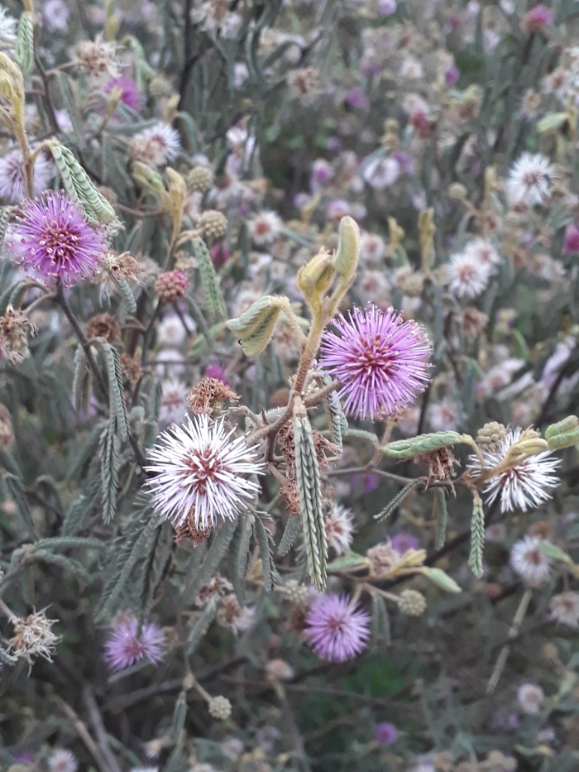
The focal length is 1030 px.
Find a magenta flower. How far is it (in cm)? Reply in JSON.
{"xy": [376, 361], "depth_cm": 18.2}
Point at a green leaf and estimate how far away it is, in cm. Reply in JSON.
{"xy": [420, 444], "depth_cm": 19.0}
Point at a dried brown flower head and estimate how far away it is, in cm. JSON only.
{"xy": [34, 636], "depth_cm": 21.3}
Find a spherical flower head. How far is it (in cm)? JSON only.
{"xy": [202, 472], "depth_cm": 18.5}
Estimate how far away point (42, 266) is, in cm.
19.7
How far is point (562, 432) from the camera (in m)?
0.195
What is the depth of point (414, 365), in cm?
18.6
